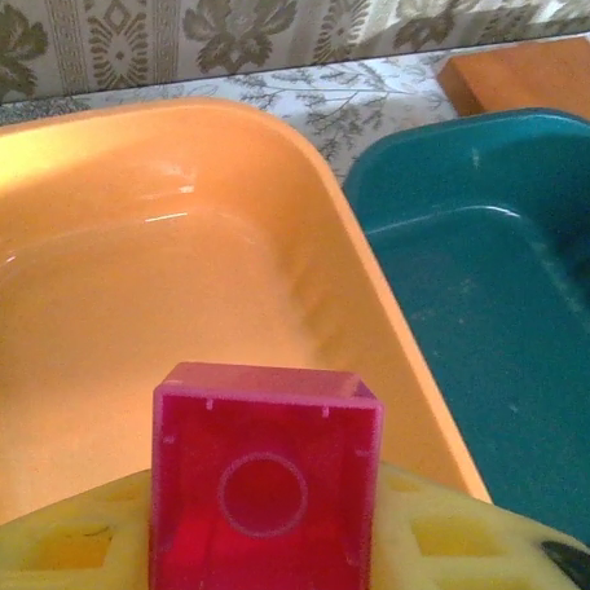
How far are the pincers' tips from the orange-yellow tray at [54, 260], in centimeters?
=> My estimate: 17.1 centimeters.
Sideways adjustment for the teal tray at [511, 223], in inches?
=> Looks like 5.7 inches right.
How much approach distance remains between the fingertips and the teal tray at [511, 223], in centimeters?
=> That'd be 20.8 centimeters.
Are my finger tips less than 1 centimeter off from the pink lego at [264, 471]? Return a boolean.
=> false
